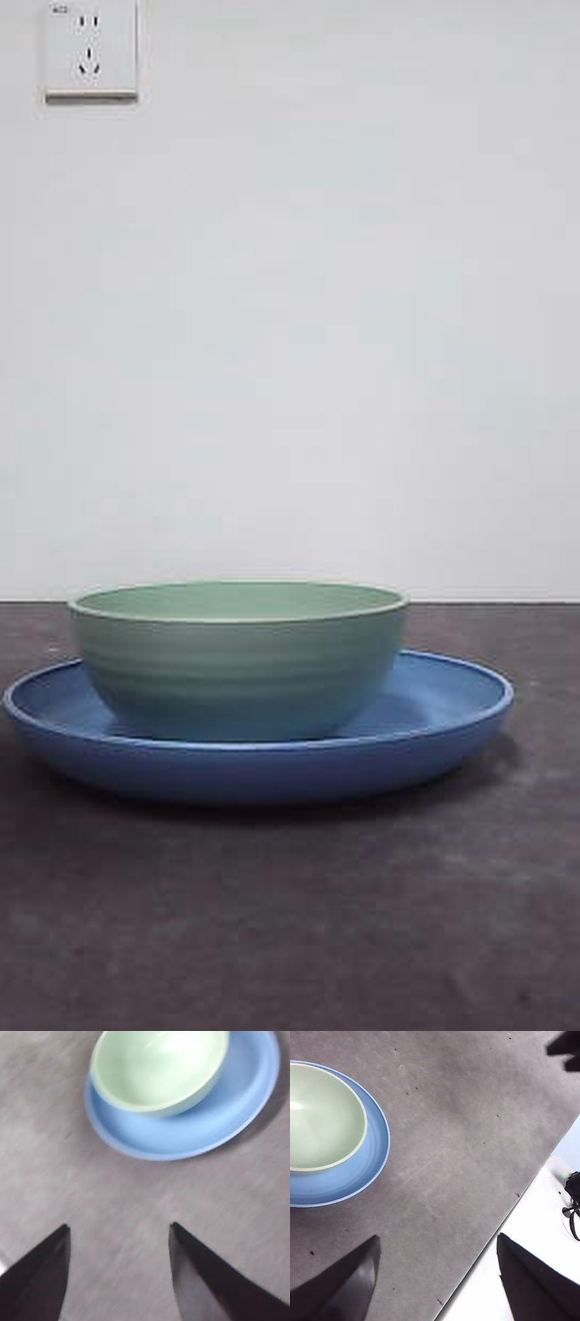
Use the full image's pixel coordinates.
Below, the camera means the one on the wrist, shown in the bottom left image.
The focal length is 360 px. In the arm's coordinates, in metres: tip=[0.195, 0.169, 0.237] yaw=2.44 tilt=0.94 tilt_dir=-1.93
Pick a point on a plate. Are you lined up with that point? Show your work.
Plate: at (247, 1088)
Spot straight below the gripper: (228, 1300)
Error right in the picture ≈ 0.047 m
Error up in the picture ≈ 0.190 m
Picture right, in the arm's axes = (cos(yaw), sin(yaw)) = (cos(2.44), sin(2.44)) = (-0.764, 0.645)
Picture up, in the arm's axes = (-sin(yaw), cos(yaw)) = (-0.645, -0.764)
Move = error right × picture right + error up × picture up = 0.047 × (-0.764, 0.645) + 0.190 × (-0.645, -0.764) = (-0.158, -0.115) m
Goal = tip + move = (0.195, 0.169) + (-0.158, -0.115) = (0.037, 0.054) m
Distance to move = √((-0.158)² + (-0.115)²) = 0.195 m
Lined up (within 0.02 m)? 0.195 ≥ 0.02, so no
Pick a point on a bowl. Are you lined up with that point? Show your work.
Bowl: at (161, 1050)
Spot straight below the gripper: (228, 1300)
Error right in the picture ≈ -0.034 m
Error up in the picture ≈ 0.260 m
Picture right, in the arm's axes = (cos(yaw), sin(yaw)) = (cos(2.44), sin(2.44)) = (-0.764, 0.645)
Picture up, in the arm's axes = (-sin(yaw), cos(yaw)) = (-0.645, -0.764)
Move = error right × picture right + error up × picture up = -0.034 × (-0.764, 0.645) + 0.260 × (-0.645, -0.764) = (-0.142, -0.221) m
Goal = tip + move = (0.195, 0.169) + (-0.142, -0.221) = (0.053, -0.052) m
Distance to move = √((-0.142)² + (-0.221)²) = 0.263 m
Lined up (within 0.02 m)? 0.263 ≥ 0.02, so no
